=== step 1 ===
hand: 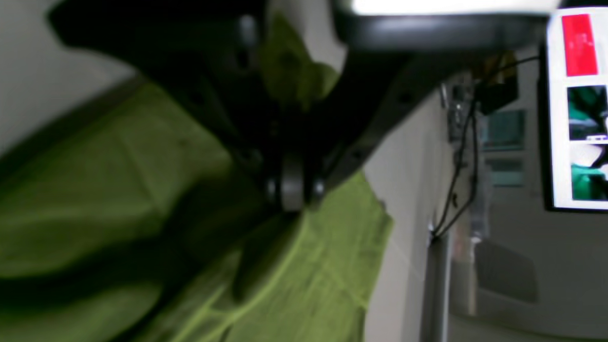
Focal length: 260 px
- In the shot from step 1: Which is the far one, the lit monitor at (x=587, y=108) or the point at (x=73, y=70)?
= lit monitor at (x=587, y=108)
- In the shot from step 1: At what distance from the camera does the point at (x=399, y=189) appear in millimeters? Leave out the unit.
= 382
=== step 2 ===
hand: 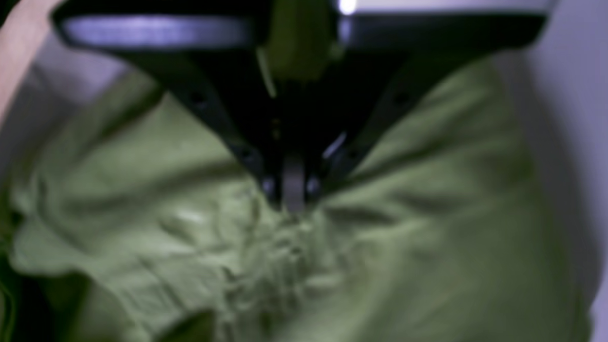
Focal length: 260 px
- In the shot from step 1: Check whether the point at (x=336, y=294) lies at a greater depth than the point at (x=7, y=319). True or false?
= True.
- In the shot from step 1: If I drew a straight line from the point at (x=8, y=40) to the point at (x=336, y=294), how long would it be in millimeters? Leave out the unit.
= 228
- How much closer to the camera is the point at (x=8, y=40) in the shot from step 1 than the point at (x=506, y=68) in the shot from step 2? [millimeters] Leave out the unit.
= 23
